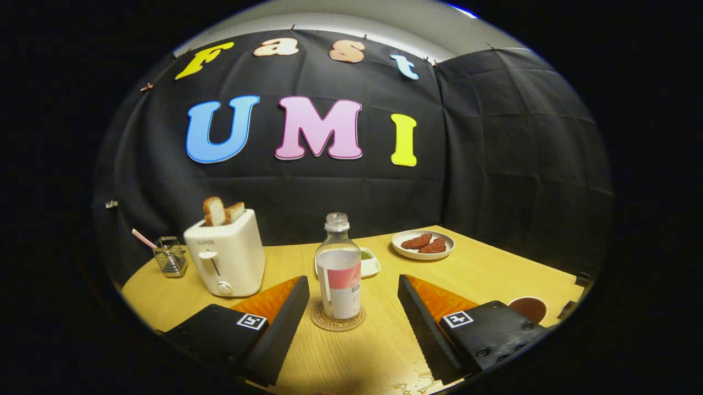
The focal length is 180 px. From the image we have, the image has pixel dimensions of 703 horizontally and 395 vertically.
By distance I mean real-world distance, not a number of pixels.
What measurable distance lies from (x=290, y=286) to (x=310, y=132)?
65.3 centimetres

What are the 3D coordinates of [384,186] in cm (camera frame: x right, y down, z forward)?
(12.0, -9.6, 80.8)

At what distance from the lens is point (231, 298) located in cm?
25.4

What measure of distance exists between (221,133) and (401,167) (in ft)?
2.68

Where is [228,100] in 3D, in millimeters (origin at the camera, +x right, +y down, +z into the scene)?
(-513, -477, 449)

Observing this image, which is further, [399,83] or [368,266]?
[399,83]

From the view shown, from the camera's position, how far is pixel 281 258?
51.0 centimetres

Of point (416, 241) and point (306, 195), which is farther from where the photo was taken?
point (306, 195)

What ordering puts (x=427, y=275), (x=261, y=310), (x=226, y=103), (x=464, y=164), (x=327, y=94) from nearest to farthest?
(x=261, y=310) → (x=427, y=275) → (x=226, y=103) → (x=327, y=94) → (x=464, y=164)

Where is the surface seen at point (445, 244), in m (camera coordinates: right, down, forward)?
(0.275, 0.146, 0.508)

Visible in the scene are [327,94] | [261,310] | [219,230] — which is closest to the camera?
[261,310]

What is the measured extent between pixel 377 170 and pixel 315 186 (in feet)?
0.94

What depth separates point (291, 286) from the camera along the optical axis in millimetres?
118

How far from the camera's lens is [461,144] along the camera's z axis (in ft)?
3.07

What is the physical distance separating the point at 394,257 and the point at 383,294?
0.604 feet

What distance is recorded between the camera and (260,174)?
0.57m

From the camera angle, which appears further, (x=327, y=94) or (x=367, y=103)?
(x=367, y=103)

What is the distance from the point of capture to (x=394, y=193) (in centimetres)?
84.1

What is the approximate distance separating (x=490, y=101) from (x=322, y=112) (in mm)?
1026

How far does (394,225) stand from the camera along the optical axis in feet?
2.86

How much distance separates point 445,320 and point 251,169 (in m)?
0.69

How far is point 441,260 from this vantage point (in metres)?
0.44

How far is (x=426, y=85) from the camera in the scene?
0.87 m
